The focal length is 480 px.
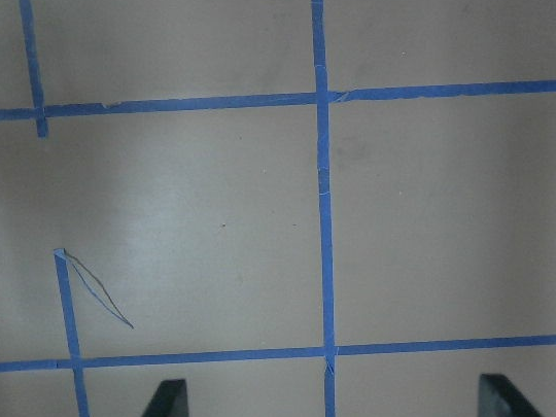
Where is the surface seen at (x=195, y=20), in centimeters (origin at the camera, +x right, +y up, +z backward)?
(-7.0, 15.9, -40.8)

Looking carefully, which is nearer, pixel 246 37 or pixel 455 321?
pixel 246 37

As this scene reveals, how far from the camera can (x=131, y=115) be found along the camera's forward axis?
425 millimetres

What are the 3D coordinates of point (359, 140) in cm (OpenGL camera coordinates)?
(7.3, 6.0, -42.5)

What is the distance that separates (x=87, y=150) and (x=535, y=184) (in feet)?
1.33

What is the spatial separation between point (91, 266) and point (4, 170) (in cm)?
11.4

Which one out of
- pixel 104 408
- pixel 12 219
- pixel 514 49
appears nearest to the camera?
pixel 514 49

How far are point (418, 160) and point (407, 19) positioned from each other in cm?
12.0

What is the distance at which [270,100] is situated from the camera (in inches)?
16.52

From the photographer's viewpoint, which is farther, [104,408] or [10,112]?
[104,408]

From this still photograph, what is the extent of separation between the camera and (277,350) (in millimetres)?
465

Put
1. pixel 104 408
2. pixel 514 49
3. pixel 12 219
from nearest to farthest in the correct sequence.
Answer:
pixel 514 49 < pixel 12 219 < pixel 104 408

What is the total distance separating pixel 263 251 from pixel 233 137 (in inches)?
4.26

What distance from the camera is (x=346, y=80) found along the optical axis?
1.361 ft

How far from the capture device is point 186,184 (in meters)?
0.44

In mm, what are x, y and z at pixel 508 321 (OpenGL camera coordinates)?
(223, -110, -455)

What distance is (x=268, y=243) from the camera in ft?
1.46

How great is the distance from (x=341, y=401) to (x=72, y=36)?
41.8 centimetres

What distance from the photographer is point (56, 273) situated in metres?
0.45

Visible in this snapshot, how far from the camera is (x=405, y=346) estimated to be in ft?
1.52

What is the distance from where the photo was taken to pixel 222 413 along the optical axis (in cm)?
48.0

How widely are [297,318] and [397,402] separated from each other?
0.14 metres
